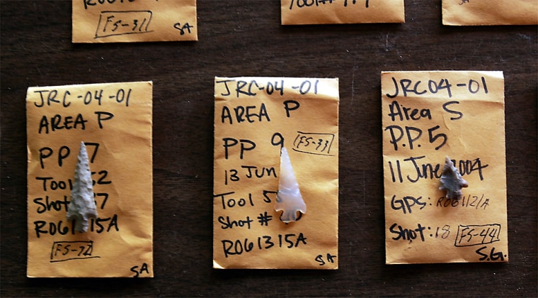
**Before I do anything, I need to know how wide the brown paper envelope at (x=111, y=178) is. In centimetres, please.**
5.7 cm

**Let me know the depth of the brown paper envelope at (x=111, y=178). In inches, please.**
13.2 in

